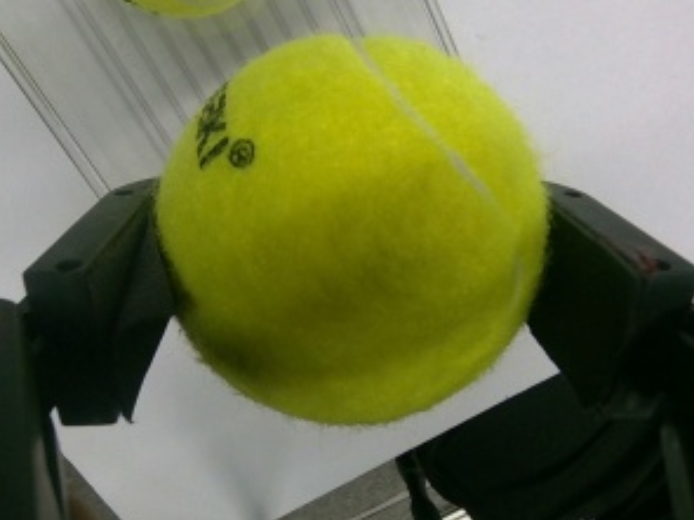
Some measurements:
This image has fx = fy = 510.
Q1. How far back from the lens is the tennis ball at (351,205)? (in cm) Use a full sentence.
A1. The distance from the camera to the tennis ball at (351,205) is 6.9 centimetres.

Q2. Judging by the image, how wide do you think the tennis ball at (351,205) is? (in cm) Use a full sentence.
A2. The tennis ball at (351,205) is roughly 6.2 centimetres across.

